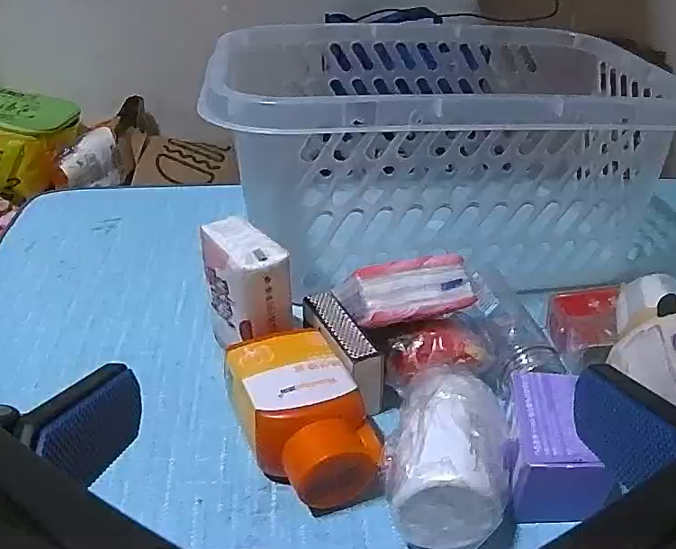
Query: what depth is the blue table at (105, 300) at
In centimeters, please. A rough figure will do.
Result: 40 centimeters or so.
Query: How far does the camera sit from the orange bottle at (299, 412)? In centimeters, please. A rough figure will do.
Result: About 27 centimeters from the camera.
Query: Where along the depth axis is the purple box at (551, 435), counting from the camera? In centimeters, please. A rough figure will do.
Result: Maybe 26 centimeters.
Query: Which is farther away in this picture, the red-and-white packet at (416, 291) or the green tin at (5, 119)?
Result: I think the green tin.
Query: Which is closer to where the photo was taken from, the surface at (44, 182) or the white tissue pack at (245, 277)?
Result: Should be the white tissue pack at (245, 277).
